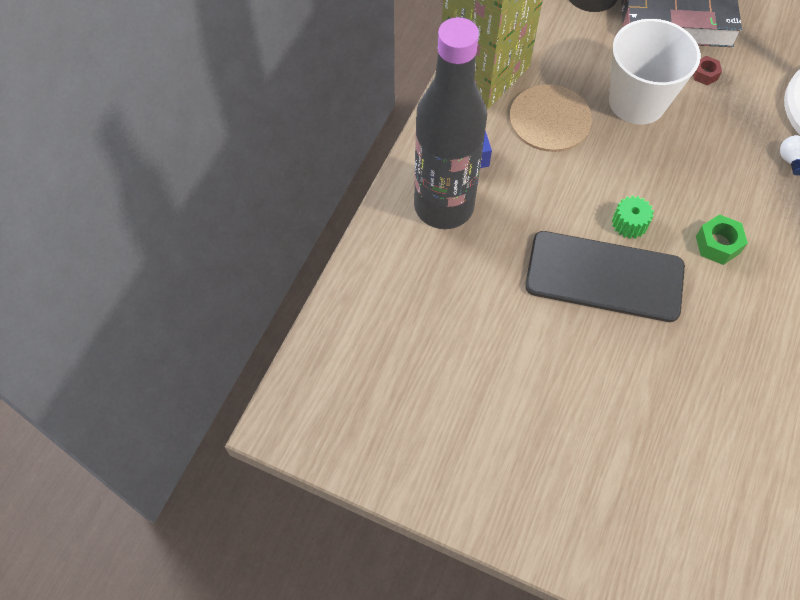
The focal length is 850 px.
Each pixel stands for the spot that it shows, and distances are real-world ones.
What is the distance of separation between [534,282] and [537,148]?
0.160 meters

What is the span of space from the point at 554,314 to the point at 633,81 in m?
0.242

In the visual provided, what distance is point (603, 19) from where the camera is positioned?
95.2cm

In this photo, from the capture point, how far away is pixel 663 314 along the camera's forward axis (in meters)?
0.778

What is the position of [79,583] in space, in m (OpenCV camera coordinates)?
(-0.582, 0.515, 1.546)

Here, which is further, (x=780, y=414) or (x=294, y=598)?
(x=294, y=598)

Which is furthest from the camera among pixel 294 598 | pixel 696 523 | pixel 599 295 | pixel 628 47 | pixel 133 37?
pixel 294 598

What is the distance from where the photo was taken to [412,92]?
2.060 m

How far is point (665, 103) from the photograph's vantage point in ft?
2.795

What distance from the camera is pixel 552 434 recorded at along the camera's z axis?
2.411 ft

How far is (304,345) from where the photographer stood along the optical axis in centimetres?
77.3

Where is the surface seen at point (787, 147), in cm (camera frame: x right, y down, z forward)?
(38.5, -15.2, 84.6)

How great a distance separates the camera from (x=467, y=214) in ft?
2.694

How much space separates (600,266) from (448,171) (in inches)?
6.95

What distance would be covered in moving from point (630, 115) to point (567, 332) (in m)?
0.253

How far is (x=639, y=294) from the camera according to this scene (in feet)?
2.582

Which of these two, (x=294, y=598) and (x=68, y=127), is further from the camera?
(x=294, y=598)
